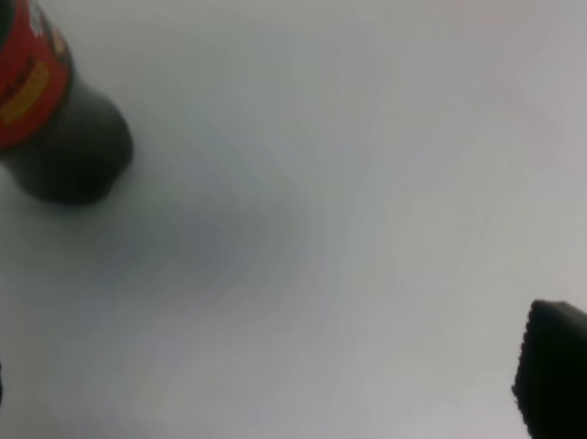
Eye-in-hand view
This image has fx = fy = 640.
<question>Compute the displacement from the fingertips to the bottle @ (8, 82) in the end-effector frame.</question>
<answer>left 0.072 m, up 0.029 m, forward 0.091 m</answer>
